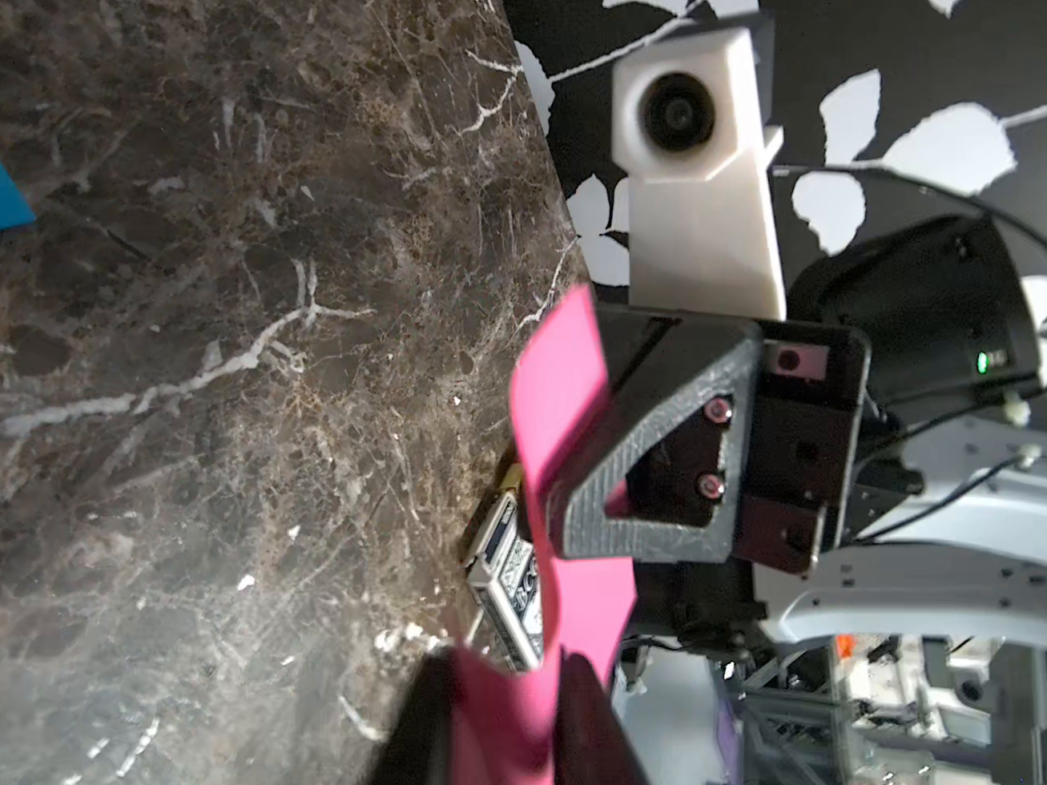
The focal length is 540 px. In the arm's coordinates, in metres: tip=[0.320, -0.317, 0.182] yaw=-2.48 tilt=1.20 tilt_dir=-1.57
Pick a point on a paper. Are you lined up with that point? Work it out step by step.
Paper: pixel (555, 404)
Where the gripper would land if lowered straight down: (89, 636)
Offset right in the picture ≈ 0.005 m
Offset up in the picture ≈ 0.047 m
Picture right, in the arm's axes = (cos(yaw), sin(yaw)) = (cos(-2.48), sin(-2.48)) = (-0.789, -0.614)
Picture up, in the arm's axes = (-sin(yaw), cos(yaw)) = (0.614, -0.789)
Move = offset right · picture right + offset up · picture up = 0.005 · (-0.789, -0.614) + 0.047 · (0.614, -0.789) = (0.025, -0.040) m
Target = tip + move = (0.320, -0.317) + (0.025, -0.040) = (0.345, -0.357) m
Distance to move = √(0.025² + (-0.040)²) = 0.047 m
Lined up (within 0.02 m)? 0.047 ≥ 0.02, so no
